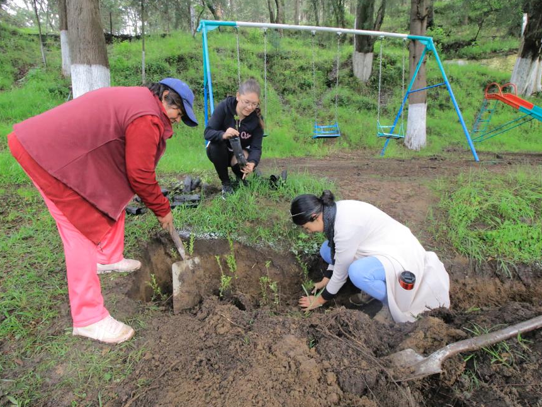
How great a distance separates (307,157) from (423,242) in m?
3.97

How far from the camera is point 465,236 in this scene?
309 centimetres

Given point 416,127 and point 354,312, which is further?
point 416,127

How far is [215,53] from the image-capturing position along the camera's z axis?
1033 cm

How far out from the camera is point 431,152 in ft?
24.0

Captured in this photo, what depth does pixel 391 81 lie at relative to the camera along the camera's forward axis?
1074 cm

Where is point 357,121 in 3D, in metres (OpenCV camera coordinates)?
(2.30, -2.20, 8.78)

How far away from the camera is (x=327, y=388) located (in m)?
1.58

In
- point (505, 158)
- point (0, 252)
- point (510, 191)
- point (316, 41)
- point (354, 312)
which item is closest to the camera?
point (354, 312)

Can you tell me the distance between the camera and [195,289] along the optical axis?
248 centimetres

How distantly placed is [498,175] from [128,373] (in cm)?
468

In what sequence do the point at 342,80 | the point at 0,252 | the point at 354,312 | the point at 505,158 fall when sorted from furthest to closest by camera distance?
1. the point at 342,80
2. the point at 505,158
3. the point at 0,252
4. the point at 354,312

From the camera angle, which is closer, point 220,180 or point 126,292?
point 126,292

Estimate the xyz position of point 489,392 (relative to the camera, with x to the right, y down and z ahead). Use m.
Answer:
(1.06, 0.92, 1.61)

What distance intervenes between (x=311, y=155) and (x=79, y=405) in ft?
19.7

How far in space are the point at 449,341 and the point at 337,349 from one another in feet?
2.16

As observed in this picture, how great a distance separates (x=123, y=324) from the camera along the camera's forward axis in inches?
78.2

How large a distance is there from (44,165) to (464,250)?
10.7ft

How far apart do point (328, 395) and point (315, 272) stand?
61.7 inches

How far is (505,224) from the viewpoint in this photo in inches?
123

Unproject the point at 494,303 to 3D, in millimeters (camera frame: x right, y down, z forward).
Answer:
(1843, 824, 2748)

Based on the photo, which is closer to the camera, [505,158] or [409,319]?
[409,319]

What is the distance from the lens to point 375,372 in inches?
64.9
